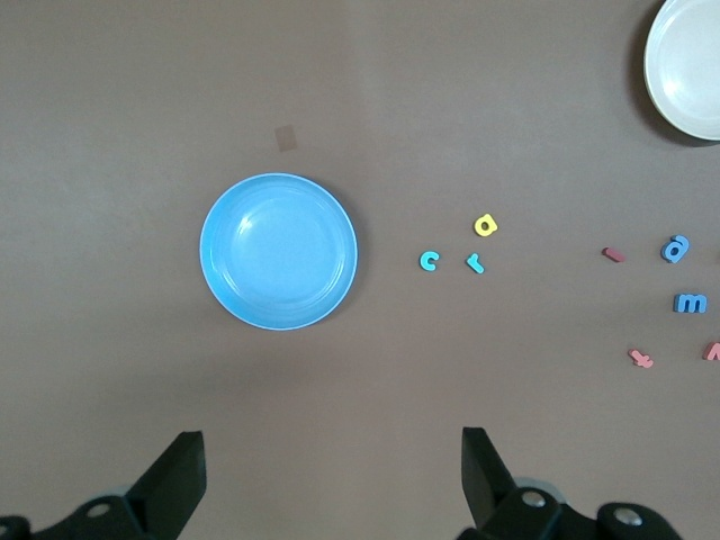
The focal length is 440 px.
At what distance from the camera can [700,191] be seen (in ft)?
1.81

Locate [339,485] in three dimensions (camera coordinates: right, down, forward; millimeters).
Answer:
(-35, 300, 617)

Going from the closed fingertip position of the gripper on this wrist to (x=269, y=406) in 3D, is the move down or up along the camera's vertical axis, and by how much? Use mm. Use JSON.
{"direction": "down", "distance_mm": 120}

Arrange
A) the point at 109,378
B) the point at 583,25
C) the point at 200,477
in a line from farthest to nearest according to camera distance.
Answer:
the point at 109,378 → the point at 583,25 → the point at 200,477

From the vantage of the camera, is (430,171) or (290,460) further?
(290,460)

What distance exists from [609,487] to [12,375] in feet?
2.79

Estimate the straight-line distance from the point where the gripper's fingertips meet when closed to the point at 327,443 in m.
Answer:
0.48

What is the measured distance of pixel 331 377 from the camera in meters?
0.59

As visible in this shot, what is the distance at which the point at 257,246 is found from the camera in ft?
1.85

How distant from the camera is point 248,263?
1.856 feet

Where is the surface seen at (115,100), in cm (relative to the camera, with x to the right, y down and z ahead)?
(-31.2, -21.9, 54.3)

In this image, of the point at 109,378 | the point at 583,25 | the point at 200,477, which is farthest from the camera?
the point at 109,378

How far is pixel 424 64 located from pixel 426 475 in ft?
1.80

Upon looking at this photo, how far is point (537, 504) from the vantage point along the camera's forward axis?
10.2cm

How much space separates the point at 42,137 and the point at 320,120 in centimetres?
35.6

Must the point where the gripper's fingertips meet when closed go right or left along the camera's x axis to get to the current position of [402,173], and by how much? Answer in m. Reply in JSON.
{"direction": "right", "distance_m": 0.059}

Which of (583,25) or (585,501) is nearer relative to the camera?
(583,25)

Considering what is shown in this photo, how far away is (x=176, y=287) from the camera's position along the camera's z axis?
57.8 cm

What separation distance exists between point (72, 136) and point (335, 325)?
414mm

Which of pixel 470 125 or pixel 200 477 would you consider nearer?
pixel 200 477

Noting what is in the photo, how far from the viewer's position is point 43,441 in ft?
2.01

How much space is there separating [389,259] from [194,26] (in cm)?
37.5

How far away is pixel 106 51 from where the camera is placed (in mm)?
534

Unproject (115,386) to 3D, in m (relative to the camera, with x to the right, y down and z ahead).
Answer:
(-0.344, 0.154, 0.599)

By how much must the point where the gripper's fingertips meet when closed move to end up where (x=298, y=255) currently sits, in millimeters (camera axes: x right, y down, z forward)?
(-74, -87, 401)

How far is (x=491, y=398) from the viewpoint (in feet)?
1.96

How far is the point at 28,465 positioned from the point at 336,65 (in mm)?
696
